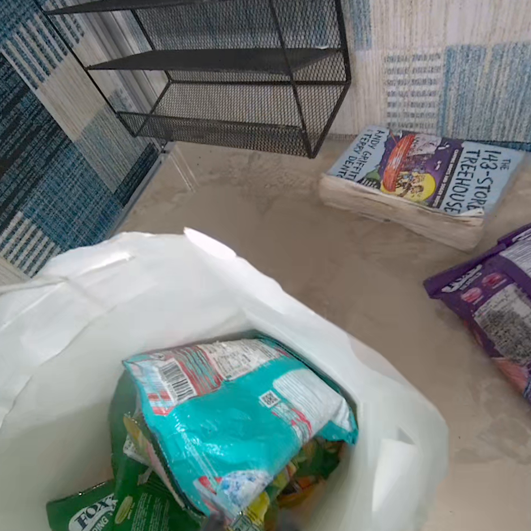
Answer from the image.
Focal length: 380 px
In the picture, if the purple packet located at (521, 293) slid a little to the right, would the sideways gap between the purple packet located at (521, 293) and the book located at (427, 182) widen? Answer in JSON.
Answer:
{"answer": "yes"}
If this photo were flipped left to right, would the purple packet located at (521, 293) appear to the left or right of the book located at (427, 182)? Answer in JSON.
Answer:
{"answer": "left"}
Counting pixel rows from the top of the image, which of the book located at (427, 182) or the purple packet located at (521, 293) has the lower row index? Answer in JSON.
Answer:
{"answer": "the book"}
